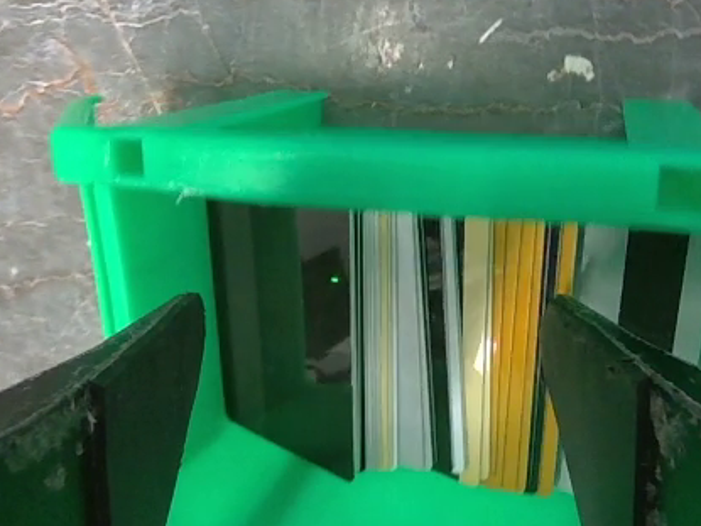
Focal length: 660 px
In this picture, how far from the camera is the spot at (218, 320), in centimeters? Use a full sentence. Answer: The spot at (218, 320) is at a depth of 21.1 cm.
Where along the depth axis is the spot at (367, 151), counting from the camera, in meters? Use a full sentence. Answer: Along the camera's viewing axis, the spot at (367, 151) is 0.101 m out.
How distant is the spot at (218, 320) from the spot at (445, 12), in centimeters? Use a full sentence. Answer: Measured in 3D, the distance from the spot at (445, 12) to the spot at (218, 320) is 11.4 cm.
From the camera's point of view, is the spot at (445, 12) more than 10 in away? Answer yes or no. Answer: no
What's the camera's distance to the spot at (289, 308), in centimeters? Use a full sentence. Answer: The spot at (289, 308) has a depth from the camera of 20.0 cm.
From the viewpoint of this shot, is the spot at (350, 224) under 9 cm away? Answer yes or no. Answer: no
